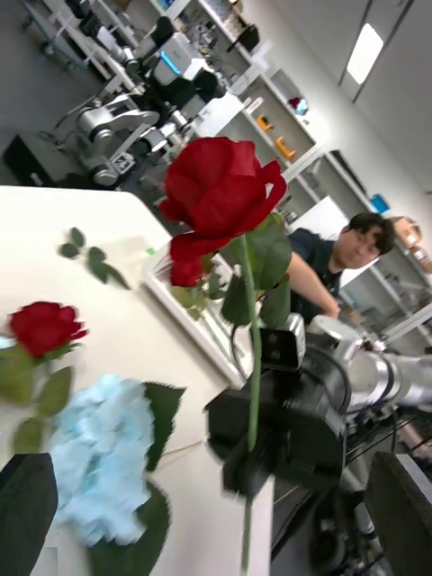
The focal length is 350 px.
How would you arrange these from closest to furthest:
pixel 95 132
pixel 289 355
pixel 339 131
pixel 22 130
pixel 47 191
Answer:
pixel 289 355 < pixel 47 191 < pixel 95 132 < pixel 22 130 < pixel 339 131

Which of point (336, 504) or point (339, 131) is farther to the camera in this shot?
point (339, 131)

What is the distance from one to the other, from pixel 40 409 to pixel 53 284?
225 millimetres

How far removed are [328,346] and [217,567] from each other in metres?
0.314

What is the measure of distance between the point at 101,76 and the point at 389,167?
13.364ft

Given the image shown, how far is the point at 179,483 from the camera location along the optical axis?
47.9 centimetres

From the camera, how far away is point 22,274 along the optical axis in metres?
0.502

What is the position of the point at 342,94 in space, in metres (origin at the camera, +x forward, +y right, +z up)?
(4.828, 1.773, 2.687)

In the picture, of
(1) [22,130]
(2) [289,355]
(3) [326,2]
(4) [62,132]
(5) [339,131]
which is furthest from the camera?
(5) [339,131]

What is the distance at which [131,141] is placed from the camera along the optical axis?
6.629ft

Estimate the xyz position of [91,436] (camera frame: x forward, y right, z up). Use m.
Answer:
(0.344, -0.120, -0.145)

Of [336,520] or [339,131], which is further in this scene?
[339,131]

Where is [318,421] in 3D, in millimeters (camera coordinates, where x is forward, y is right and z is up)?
(270, 80, -102)

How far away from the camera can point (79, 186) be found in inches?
84.58

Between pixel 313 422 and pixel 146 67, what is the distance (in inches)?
91.98

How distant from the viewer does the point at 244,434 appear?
0.965 feet

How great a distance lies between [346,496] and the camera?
229.0 centimetres

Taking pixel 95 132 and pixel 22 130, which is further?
pixel 22 130

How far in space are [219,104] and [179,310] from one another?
98.13 inches

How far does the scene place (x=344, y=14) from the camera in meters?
3.958

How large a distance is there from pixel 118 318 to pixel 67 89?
14.212 feet

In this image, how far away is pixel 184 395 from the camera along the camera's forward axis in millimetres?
623

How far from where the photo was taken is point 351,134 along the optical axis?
193.43 inches
